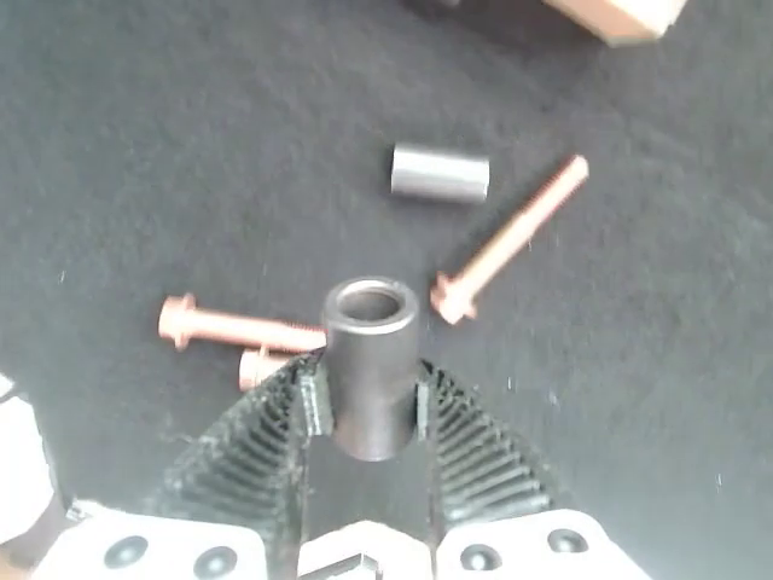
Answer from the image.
Looking at this picture, how long is the loose sleeve at (441, 173)?
=> 3.6 centimeters.
What's the actual width across the loose sleeve at (441, 173)?
=> 1.7 centimeters.
what is distance of the dark sleeve at (372, 351) to the camera
=> 10.5 centimeters.
Could you tell me how far apart the slanting bolt at (513, 236) and the loose sleeve at (441, 173) really are?
=> 3.7 centimeters.
